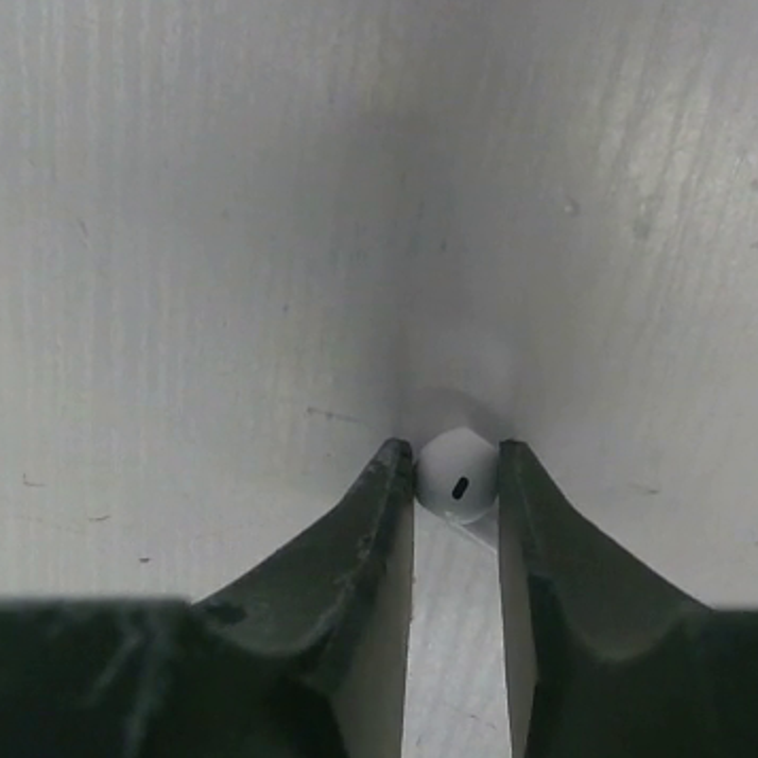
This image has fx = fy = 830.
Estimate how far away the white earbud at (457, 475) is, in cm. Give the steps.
Actual size ~ 1.8 cm
Edge pixels: (457, 427), (457, 525)
Size in the image = 525 - 427 = 98 px
Depth = focal length * actual size / size in the image = 830 * 1.8 / 98 = 15.2 cm
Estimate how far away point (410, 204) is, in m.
0.14
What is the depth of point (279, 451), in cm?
15.2
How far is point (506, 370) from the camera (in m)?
0.15
